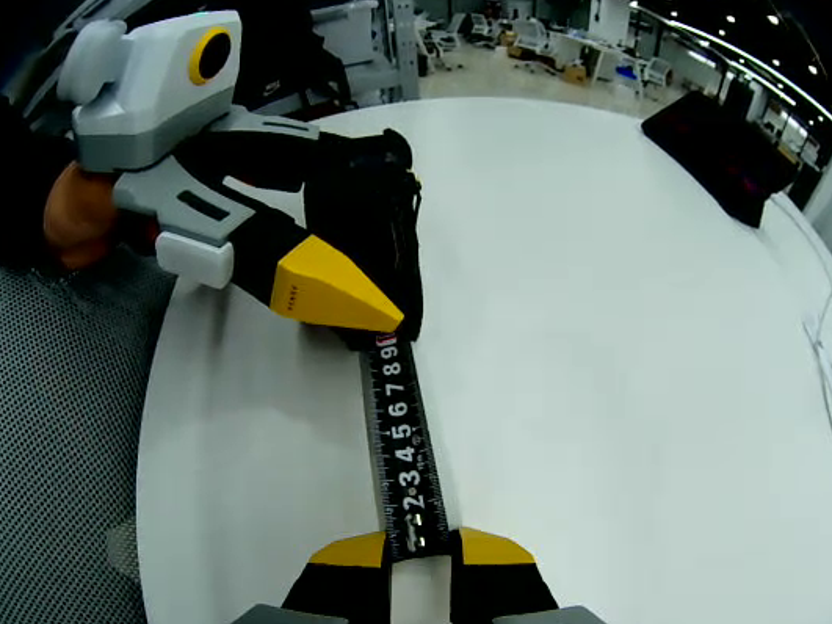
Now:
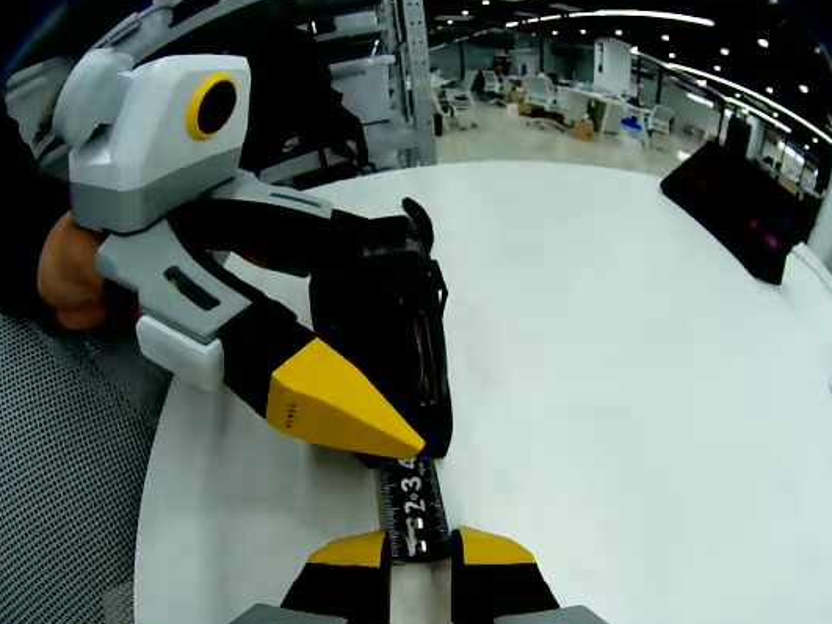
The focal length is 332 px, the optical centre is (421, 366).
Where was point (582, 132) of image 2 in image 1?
[572, 76]
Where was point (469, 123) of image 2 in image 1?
[455, 63]
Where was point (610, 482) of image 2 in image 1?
[579, 374]
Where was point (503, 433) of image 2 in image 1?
[478, 326]
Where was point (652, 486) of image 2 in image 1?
[620, 383]
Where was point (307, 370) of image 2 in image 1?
[306, 258]
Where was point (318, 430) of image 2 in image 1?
[315, 310]
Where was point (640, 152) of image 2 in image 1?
[633, 101]
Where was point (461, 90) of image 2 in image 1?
[448, 31]
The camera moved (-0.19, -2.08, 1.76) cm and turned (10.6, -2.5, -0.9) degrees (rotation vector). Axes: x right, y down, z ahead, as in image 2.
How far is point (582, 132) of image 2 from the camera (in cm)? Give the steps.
Same point in image 1: (572, 76)
Lens distortion: too large to triangulate
Depth by eye ≈ 274.2 cm
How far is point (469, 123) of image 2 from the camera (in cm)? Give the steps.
Same point in image 1: (455, 63)
Lens distortion: too large to triangulate
Depth by eye ≈ 304.2 cm
